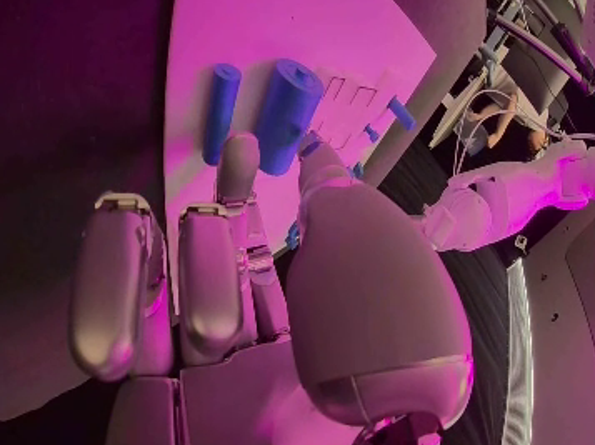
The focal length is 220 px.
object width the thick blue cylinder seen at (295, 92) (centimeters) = 2.9
